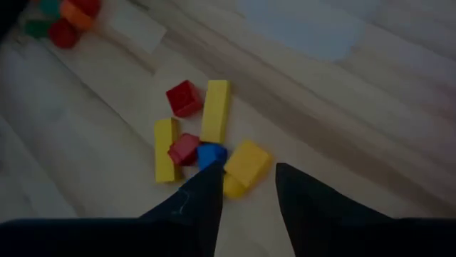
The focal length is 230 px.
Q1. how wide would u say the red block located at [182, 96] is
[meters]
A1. 0.035 m.

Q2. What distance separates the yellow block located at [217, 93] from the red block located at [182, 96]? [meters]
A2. 0.041 m.

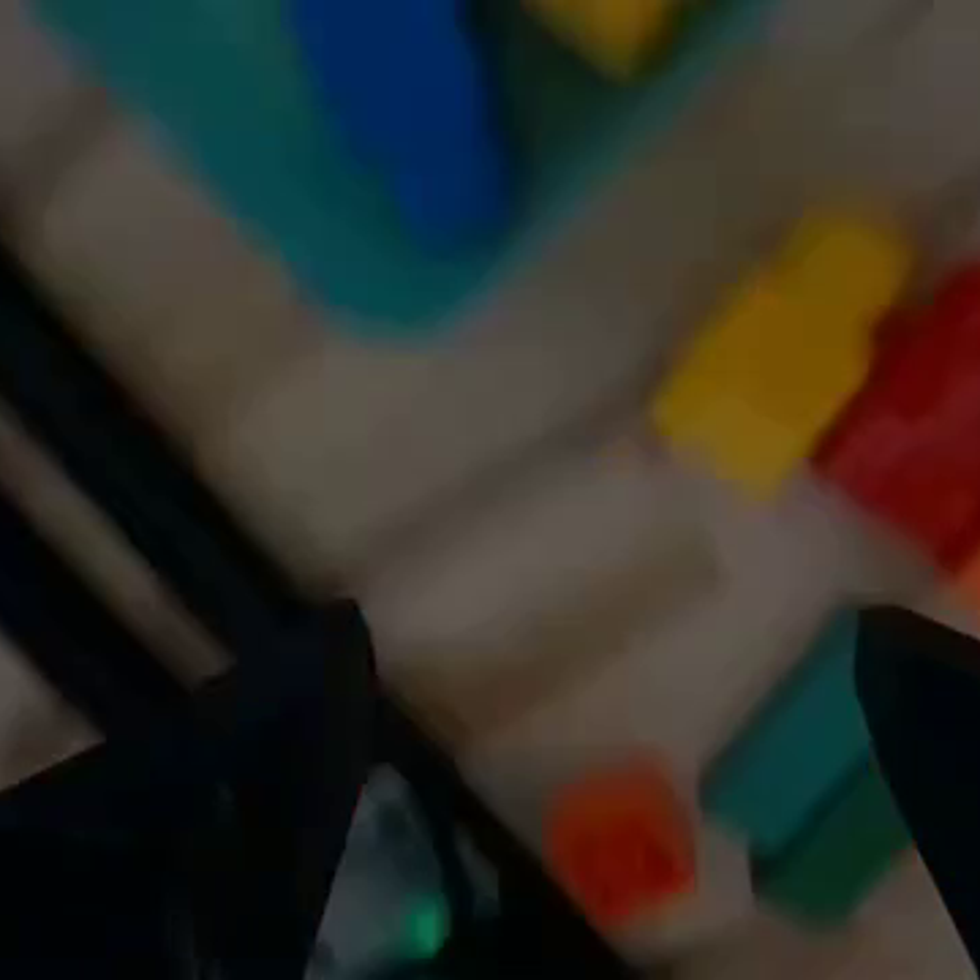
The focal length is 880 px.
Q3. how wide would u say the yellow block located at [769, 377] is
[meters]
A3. 0.031 m.

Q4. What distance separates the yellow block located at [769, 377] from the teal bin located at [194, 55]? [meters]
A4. 0.153 m.

